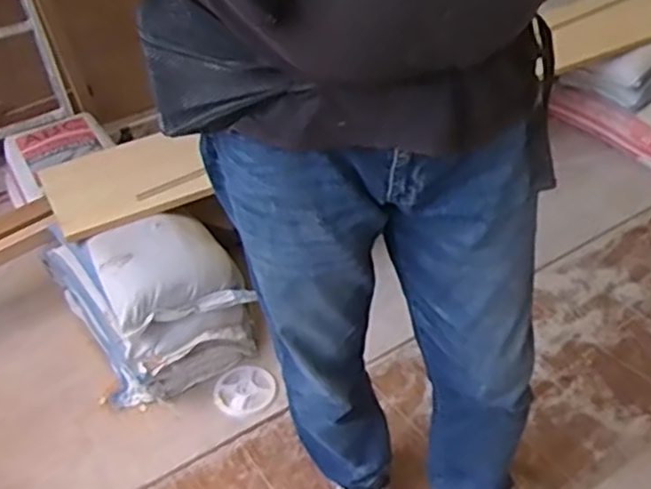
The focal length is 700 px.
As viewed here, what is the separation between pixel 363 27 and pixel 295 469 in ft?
3.22

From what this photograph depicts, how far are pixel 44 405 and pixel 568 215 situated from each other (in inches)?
52.48

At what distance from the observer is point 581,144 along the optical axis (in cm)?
212.1

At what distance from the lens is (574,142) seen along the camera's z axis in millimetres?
2123

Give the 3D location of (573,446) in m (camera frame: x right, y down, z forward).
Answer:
(0.447, 0.365, 1.296)

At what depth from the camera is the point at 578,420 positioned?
4.393 ft

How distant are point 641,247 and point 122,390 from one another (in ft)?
4.05

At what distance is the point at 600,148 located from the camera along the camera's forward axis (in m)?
2.13

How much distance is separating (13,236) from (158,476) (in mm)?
692

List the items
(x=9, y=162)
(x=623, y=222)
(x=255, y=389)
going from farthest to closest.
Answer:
1. (x=9, y=162)
2. (x=623, y=222)
3. (x=255, y=389)

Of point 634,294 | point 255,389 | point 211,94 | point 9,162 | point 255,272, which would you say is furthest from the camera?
point 9,162

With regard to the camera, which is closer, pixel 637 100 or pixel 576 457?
pixel 576 457

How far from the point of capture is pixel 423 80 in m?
0.59

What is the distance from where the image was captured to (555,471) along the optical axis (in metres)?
1.26

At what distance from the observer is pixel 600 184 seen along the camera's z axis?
78.87 inches

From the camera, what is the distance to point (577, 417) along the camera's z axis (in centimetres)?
134.3

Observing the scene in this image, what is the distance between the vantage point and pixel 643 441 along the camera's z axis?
129.0cm

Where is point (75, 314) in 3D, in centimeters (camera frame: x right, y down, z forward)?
(-59.7, 16.7, 164.5)

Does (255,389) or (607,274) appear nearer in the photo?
(255,389)

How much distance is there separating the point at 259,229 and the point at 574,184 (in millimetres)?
1407

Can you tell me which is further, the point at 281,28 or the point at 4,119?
the point at 4,119

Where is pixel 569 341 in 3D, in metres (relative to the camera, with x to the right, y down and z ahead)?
(0.507, 0.202, 1.490)

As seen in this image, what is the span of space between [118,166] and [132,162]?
4.2cm
